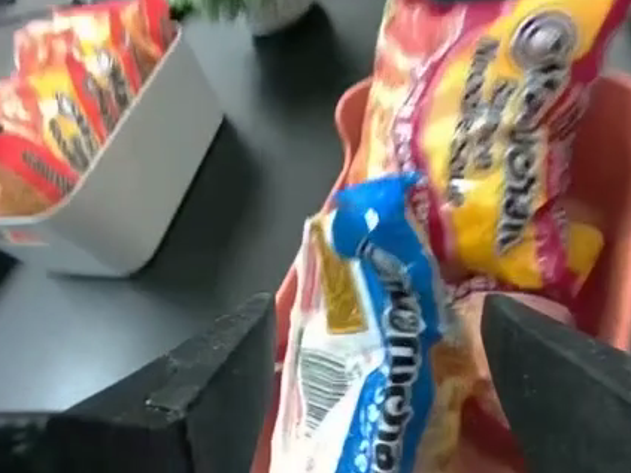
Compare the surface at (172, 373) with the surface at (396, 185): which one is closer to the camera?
the surface at (172, 373)
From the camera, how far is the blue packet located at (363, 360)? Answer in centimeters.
11.8 cm
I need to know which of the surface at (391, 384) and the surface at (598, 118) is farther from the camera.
the surface at (598, 118)
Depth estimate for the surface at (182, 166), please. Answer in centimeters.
38.1 cm
